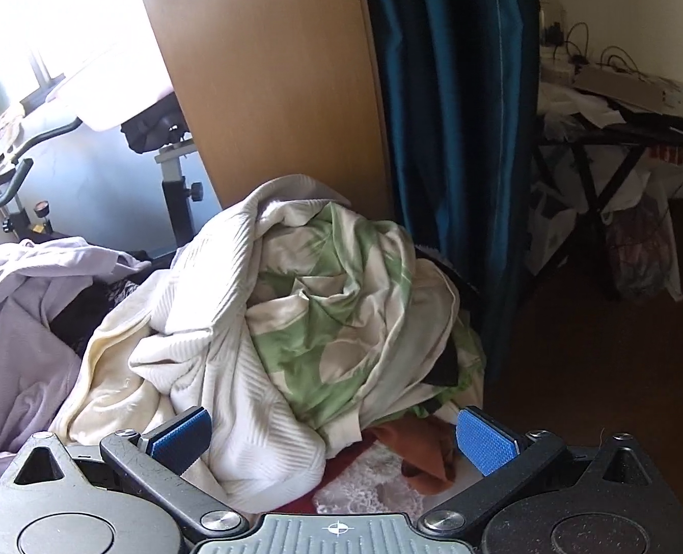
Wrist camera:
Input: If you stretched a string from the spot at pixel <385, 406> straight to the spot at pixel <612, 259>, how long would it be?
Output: about 1256mm
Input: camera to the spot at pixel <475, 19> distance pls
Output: about 382mm
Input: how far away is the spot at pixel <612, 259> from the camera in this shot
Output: about 1156mm
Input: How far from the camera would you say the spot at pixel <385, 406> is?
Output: about 387mm
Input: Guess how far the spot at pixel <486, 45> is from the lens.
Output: about 355mm
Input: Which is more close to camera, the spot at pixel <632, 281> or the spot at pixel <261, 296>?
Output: the spot at pixel <261, 296>
